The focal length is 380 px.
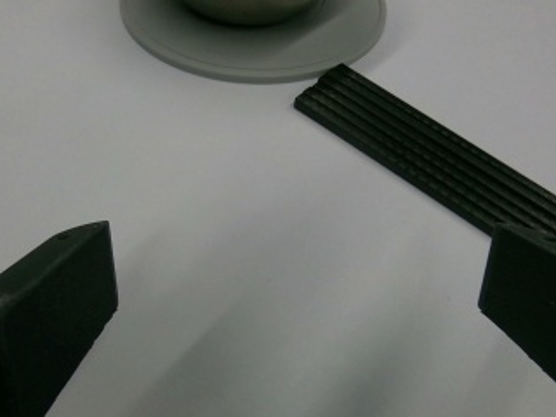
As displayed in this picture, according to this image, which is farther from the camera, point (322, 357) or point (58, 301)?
point (322, 357)

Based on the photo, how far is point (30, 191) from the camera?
0.146 metres

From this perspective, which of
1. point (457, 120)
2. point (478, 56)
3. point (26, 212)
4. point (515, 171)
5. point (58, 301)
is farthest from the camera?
point (478, 56)

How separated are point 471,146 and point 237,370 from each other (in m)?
0.137

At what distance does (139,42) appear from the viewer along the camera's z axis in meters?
0.196

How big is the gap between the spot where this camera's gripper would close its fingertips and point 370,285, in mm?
41

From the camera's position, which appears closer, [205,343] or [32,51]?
[205,343]

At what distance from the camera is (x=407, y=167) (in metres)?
0.161

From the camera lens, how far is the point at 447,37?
0.729 feet

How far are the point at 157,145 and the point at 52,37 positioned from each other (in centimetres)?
10.1

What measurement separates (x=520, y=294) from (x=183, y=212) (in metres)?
0.111

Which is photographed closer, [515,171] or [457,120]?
[515,171]

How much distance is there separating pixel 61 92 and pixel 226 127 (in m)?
0.083

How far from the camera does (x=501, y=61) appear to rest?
0.700ft

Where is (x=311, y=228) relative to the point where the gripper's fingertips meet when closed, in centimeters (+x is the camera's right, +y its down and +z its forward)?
(0.8, 0.0, 3.3)

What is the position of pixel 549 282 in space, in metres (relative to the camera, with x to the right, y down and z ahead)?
(0.051, 0.014, 0.072)

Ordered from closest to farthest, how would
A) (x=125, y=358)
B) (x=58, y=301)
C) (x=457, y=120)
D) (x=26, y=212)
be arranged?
(x=58, y=301) → (x=125, y=358) → (x=26, y=212) → (x=457, y=120)

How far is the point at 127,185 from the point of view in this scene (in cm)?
15.1

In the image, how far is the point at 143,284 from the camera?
130 millimetres

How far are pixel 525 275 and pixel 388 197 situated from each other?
0.271 ft

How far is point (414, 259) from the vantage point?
0.143 m

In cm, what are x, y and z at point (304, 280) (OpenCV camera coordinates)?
(1.0, 2.6, 13.5)

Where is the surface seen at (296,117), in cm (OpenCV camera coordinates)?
(0.8, -4.3, 17.8)

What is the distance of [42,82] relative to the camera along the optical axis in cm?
17.9

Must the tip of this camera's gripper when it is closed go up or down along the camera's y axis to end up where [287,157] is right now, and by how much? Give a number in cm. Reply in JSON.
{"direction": "up", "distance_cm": 3.0}

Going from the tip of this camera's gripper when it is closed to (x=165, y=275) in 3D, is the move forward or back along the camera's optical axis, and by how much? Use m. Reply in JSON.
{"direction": "forward", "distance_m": 0.018}

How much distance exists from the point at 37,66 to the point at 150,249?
124mm
